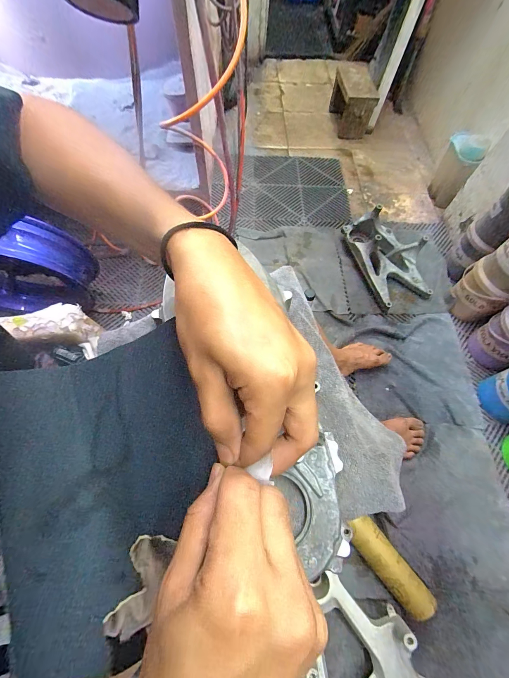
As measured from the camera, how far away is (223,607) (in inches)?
4.32

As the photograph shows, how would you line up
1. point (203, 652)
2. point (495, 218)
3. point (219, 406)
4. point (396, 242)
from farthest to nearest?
point (396, 242) > point (495, 218) > point (219, 406) > point (203, 652)

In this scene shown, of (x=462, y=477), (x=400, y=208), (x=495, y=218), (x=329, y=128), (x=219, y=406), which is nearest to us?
(x=219, y=406)

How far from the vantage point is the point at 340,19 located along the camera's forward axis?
1855 millimetres

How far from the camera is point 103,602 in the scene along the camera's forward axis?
0.783 feet

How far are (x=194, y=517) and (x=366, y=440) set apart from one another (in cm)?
26.9

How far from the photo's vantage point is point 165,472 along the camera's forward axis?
0.279 metres

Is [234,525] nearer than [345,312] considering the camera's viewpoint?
Yes

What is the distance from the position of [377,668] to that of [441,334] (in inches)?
33.41

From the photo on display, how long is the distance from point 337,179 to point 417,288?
61.9 centimetres

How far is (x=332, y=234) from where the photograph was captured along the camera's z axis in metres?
1.142

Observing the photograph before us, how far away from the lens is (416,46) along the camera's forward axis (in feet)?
4.835

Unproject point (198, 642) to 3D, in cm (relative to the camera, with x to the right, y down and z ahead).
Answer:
(-2.1, 11.4, 10.9)

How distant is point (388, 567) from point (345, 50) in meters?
2.761

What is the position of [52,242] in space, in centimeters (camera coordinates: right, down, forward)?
(-48.8, -23.2, 70.7)

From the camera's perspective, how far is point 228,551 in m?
0.122

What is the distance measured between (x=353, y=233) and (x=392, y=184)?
0.495 meters

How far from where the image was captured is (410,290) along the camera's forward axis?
1.015 metres

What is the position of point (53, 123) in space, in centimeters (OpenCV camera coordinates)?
(-14.8, -15.9, 21.5)

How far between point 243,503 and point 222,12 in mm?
920

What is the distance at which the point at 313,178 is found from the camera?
4.212 feet

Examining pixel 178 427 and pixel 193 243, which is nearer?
pixel 193 243
